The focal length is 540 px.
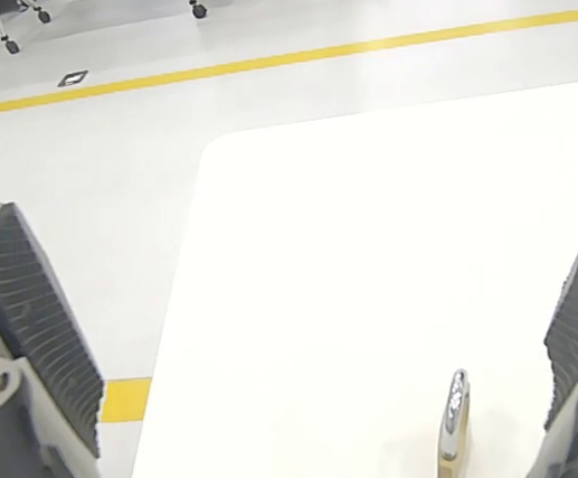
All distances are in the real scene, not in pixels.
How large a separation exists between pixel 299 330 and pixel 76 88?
2.17 m

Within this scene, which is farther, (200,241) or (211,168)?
(211,168)

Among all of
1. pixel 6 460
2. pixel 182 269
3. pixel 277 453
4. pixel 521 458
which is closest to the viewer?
pixel 6 460

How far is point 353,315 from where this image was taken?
348 millimetres

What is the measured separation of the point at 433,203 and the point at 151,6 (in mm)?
2691

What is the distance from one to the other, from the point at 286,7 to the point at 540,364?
2362mm

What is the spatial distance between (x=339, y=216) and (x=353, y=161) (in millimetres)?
66

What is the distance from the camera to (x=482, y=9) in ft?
6.68

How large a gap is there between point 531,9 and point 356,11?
0.70 m

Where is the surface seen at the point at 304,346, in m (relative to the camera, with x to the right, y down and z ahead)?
(0.010, 0.068, 0.342)

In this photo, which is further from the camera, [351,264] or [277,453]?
[351,264]

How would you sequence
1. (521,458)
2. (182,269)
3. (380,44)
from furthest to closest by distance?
1. (380,44)
2. (182,269)
3. (521,458)

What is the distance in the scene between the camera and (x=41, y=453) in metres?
0.08

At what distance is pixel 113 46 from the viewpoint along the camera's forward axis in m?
2.46

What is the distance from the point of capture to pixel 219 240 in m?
0.42

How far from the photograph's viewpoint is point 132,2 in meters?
2.79

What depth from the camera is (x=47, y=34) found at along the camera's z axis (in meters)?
2.75

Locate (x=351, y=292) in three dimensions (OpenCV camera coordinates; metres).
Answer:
(0.042, 0.036, 0.361)

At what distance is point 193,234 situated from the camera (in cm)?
43.3

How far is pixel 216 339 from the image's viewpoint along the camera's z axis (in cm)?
36.0

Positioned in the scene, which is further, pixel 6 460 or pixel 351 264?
pixel 351 264

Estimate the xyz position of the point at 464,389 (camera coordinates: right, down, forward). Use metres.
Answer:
(0.081, 0.069, 0.242)

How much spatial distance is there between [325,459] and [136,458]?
0.11 meters
